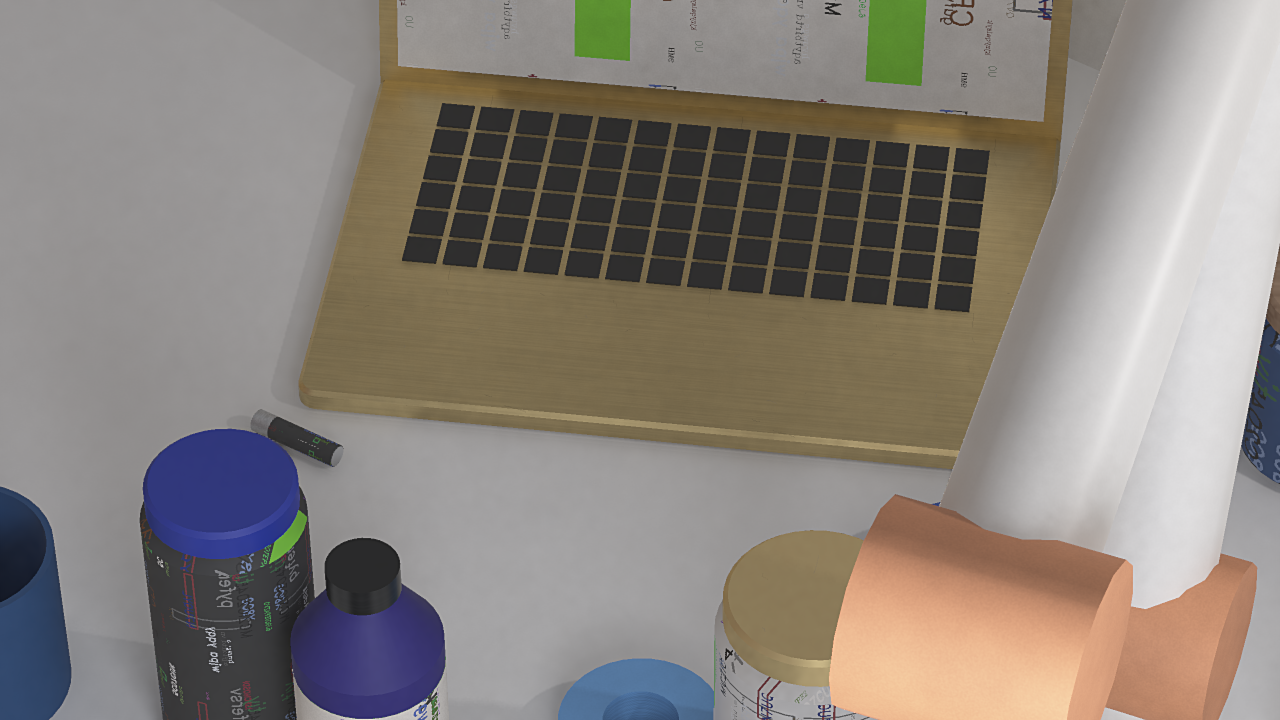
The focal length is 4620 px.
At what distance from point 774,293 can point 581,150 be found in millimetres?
133

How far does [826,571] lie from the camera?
1814 millimetres

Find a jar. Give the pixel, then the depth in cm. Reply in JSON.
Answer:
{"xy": [225, 574], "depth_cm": 183.9}

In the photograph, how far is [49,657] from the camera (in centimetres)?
193.3

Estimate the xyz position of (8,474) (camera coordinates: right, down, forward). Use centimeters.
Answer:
(-28.1, 5.1, 205.8)

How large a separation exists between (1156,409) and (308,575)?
0.392 m

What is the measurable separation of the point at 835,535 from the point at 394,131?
459 millimetres

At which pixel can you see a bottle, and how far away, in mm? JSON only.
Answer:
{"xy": [368, 643], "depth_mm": 1828}

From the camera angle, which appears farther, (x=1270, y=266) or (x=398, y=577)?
(x=398, y=577)

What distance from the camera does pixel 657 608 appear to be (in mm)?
1997

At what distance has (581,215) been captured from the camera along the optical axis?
2.159m

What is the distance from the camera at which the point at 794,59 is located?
2.192m

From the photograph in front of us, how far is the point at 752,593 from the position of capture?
71.10 inches

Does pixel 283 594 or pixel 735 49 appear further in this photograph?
pixel 735 49

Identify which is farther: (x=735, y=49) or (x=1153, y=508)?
(x=735, y=49)

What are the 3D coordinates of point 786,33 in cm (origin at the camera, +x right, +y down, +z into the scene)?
(6.9, -15.4, 218.4)

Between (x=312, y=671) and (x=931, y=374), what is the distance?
37.7cm

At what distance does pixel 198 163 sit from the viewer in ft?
7.237

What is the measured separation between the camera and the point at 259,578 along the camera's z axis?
6.056ft
